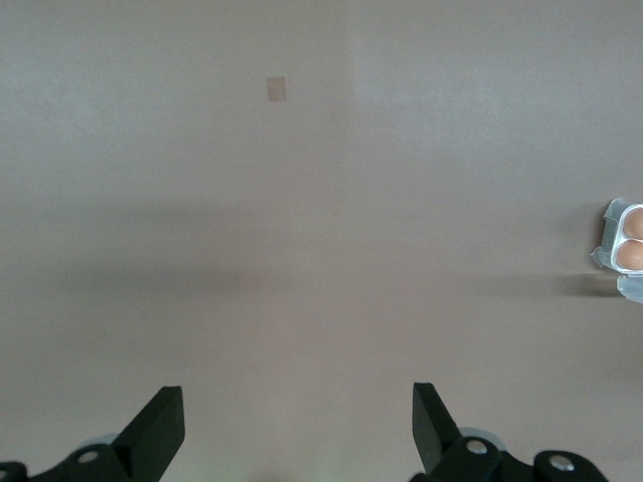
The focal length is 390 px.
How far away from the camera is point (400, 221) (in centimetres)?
55.8

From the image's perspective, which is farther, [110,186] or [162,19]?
[110,186]

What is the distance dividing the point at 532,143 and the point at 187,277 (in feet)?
1.728

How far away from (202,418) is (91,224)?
13.63 inches

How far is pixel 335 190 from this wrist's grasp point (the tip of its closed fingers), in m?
0.406

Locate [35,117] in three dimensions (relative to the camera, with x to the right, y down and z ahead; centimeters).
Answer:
(-38.4, -17.0, 51.3)

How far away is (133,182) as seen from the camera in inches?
21.11

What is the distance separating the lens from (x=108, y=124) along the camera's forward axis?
1.698 ft

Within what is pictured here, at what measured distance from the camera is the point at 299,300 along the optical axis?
22.94 inches

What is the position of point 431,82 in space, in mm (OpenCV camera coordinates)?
(142, -216, 514)

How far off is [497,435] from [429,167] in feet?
1.520

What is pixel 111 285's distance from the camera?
0.571 meters

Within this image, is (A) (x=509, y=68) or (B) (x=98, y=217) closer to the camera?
(A) (x=509, y=68)

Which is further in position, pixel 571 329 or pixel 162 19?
pixel 571 329

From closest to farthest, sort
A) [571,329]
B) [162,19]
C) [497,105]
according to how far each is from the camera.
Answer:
[162,19]
[497,105]
[571,329]

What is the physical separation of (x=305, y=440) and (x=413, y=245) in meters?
0.368

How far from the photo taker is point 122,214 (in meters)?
0.546

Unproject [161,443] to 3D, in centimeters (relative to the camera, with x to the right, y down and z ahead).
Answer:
(-5.5, 6.7, 13.0)

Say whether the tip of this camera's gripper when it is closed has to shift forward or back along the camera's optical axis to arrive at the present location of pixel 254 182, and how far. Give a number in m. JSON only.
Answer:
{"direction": "forward", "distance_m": 0.375}

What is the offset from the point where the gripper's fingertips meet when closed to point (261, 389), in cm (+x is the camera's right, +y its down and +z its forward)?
(-9.0, 16.6, 45.2)

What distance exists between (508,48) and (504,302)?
35.8 cm

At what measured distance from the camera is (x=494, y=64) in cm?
51.0

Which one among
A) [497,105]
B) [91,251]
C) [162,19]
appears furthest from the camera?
[91,251]

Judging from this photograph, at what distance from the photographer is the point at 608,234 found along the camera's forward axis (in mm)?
556

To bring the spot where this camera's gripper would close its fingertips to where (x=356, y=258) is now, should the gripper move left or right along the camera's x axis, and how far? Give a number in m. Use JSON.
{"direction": "right", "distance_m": 0.056}

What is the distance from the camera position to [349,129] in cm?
52.6

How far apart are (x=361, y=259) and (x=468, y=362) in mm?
243
